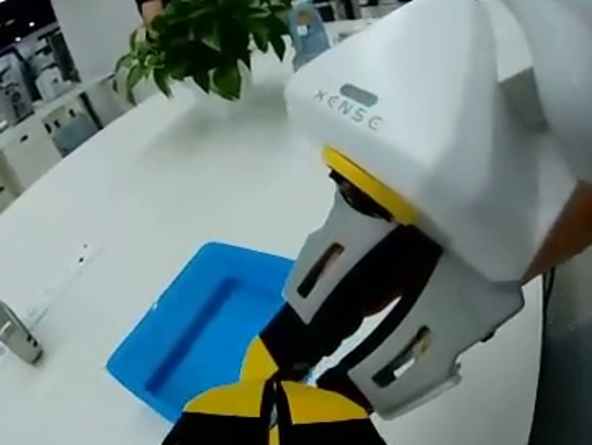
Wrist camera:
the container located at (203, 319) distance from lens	32.7 centimetres.
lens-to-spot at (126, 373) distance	25.1 centimetres.
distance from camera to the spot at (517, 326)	24.8 centimetres.
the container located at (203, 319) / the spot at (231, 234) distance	12.9 centimetres.
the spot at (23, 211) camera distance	65.5 centimetres.
